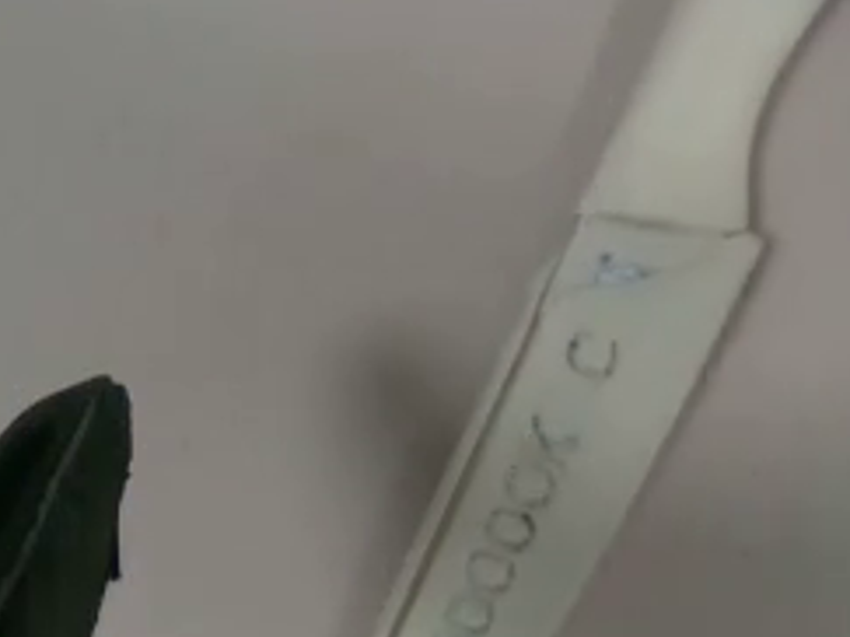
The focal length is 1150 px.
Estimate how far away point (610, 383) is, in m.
0.183
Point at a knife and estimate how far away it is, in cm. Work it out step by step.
Position in the image: (634, 295)
Endpoints: (530, 296), (698, 373)
Size in the image = √((698 - 530)² + (373 - 296)²) = 185 px
Actual size ≈ 2.9 cm
Distance from the camera = focal length · actual size / size in the image = 1150 · 2.9 / 185 = 18.0 cm
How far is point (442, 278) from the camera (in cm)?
18.5
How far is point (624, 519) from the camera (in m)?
0.187
